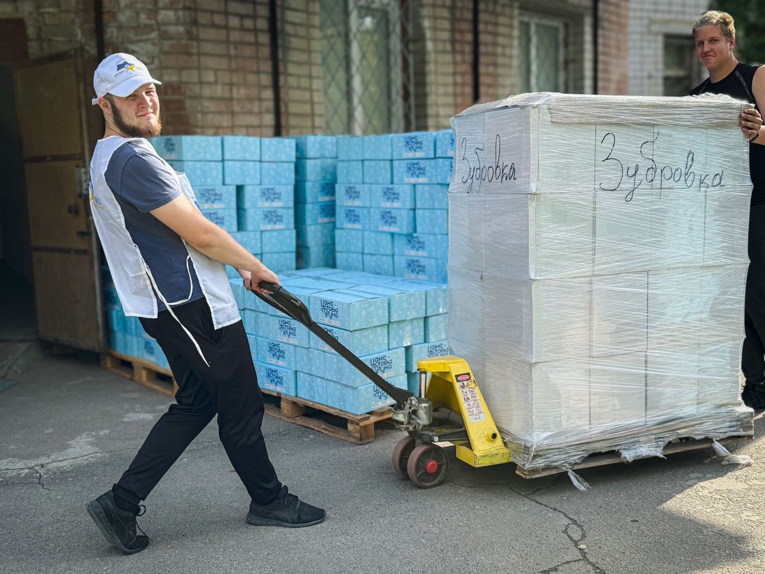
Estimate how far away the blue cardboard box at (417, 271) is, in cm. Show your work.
Opposite edges: (393, 265), (447, 271)
True size ≈ 39.1 cm
Apparent size = sqrt((447 - 393)^2 + (271 - 265)^2) = 54 px
Focal length ≈ 790 px
Depth = focal length * true size / apparent size = 790 * 39.1 / 54 = 572.0 cm
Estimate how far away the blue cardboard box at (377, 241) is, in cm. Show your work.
Opposite edges: (362, 242), (393, 242)
True size ≈ 23.3 cm
Apparent size = 393 - 362 = 31 px
Depth = focal length * true size / apparent size = 790 * 23.3 / 31 = 593.8 cm
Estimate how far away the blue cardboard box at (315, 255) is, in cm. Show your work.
Opposite edges: (296, 257), (335, 255)
True size ≈ 32.3 cm
Apparent size = sqrt((335 - 296)^2 + (257 - 255)^2) = 39 px
Depth = focal length * true size / apparent size = 790 * 32.3 / 39 = 654.3 cm
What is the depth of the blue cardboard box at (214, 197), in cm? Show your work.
Opposite edges: (196, 198), (236, 196)
True size ≈ 30.3 cm
Apparent size = sqrt((236 - 196)^2 + (198 - 196)^2) = 40 px
Depth = focal length * true size / apparent size = 790 * 30.3 / 40 = 598.4 cm
